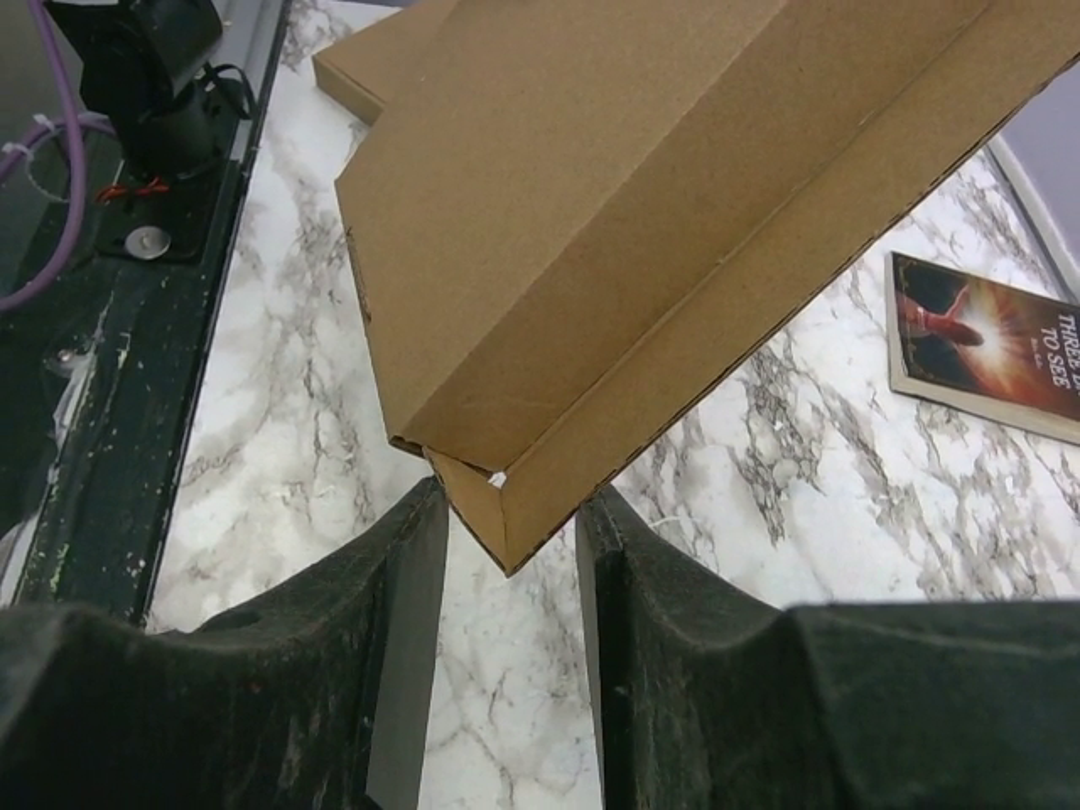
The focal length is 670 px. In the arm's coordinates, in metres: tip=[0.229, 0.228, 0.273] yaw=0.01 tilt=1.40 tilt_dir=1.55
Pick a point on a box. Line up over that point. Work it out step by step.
Box: pixel (601, 193)
Going straight down, the gripper lands at: (512, 489)
Gap right in the picture ≈ 0.008 m
Gap up in the picture ≈ 0.035 m
Picture right, in the arm's axes = (cos(yaw), sin(yaw)) = (cos(0.01), sin(0.01)) = (1.000, 0.010)
Picture up, in the arm's axes = (-sin(yaw), cos(yaw)) = (-0.010, 1.000)
Move = gap right · picture right + gap up · picture up = 0.008 · (1.000, 0.010) + 0.035 · (-0.010, 1.000) = (0.008, 0.035) m
Target = tip + move = (0.229, 0.228) + (0.008, 0.035) = (0.237, 0.263) m
Distance to move = √(0.008² + 0.035²) = 0.036 m
Lined up already (within 0.02 m)? 0.036 ≥ 0.02, so no
